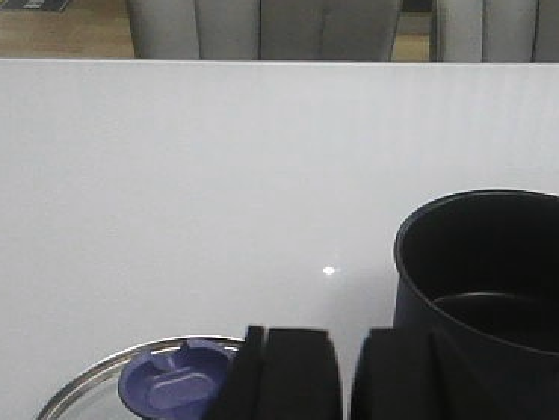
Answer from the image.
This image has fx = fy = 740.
Prompt: Order the surface at (x=103, y=215) and the surface at (x=414, y=310) by distance to the camera: which is closest? Answer in a sentence.
Response: The surface at (x=414, y=310) is the nearer one.

Prompt: Estimate how far from the lens the surface at (x=410, y=399) is. (in meters) Roughly is fine. Tell me briefly.
Response: Approximately 0.10 m.

Prompt: Under 0.3 m from the camera, the surface at (x=109, y=169)?
Response: no

Prompt: How far is the surface at (x=526, y=333) from where the picture was taken in meters? Roughly is fine. Tell me briefly.
Response: Close to 0.49 m.

Prompt: From where this photo was taken, how far away is the surface at (x=310, y=263) in meters? Roughly is fine. Tell me briefly.
Response: Roughly 0.57 m from the viewpoint.

